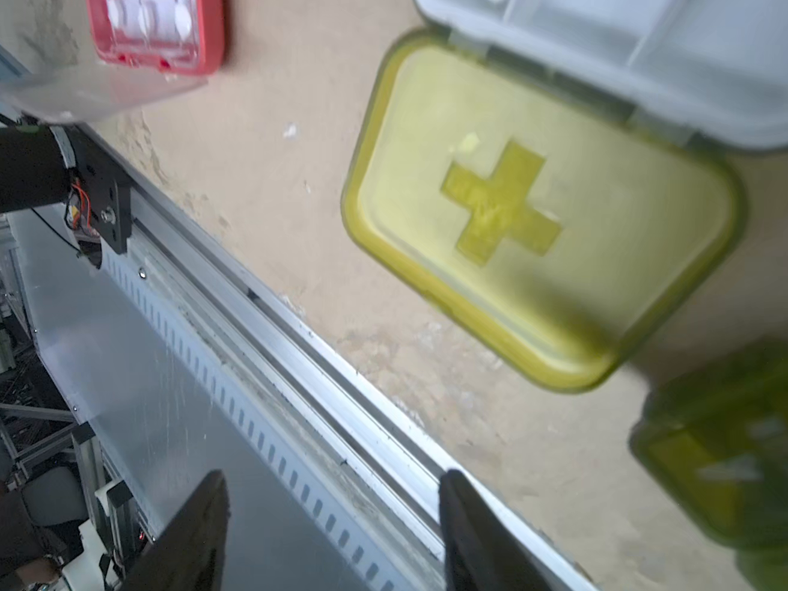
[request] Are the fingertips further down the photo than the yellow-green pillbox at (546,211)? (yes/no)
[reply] yes
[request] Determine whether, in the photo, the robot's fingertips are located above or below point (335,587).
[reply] above
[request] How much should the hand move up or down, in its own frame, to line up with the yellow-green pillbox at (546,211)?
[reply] 1.9in up
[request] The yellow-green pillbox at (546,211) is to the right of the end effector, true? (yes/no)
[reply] yes
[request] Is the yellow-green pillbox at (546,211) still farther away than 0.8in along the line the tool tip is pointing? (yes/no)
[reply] yes
